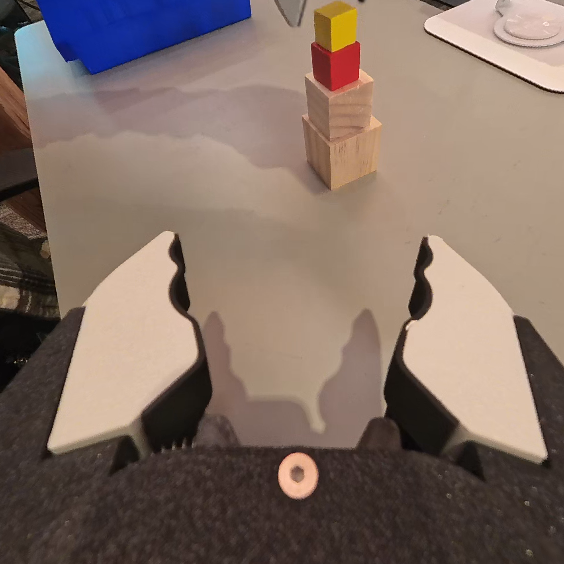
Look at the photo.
What's the depth of the point at (140, 96) in this frame?
The camera is 16.5 in from the point at (140, 96).
For my depth test, please say which of the point at (314, 425) and the point at (501, 230) is the farther object.
It's the point at (501, 230).
distance from camera to the point at (241, 304)?
About 10.0 in from the camera.
